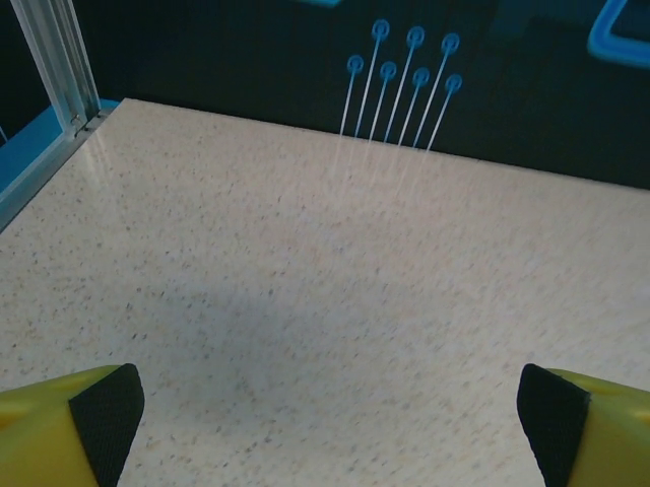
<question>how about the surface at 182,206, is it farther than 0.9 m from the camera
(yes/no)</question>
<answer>no</answer>
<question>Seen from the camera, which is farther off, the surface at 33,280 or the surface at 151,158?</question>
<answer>surface at 151,158</answer>
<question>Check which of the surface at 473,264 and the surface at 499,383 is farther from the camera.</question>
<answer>surface at 473,264</answer>
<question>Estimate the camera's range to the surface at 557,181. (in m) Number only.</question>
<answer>0.490</answer>
